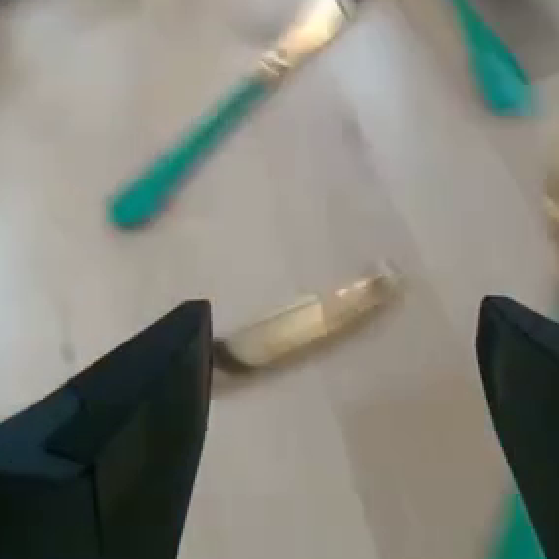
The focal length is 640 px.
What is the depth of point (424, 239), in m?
0.243
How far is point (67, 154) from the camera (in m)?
0.335
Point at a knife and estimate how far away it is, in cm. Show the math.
Location: (306, 321)
Edges: (298, 302), (318, 347)
Size in pixels = √((318 − 298)² + (347 − 302)²) = 49 px
Real size ≈ 1.9 cm
Distance from the camera = focal length × real size ÷ size in pixels = 640 × 1.9 ÷ 49 = 24.8 cm
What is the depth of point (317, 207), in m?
0.266
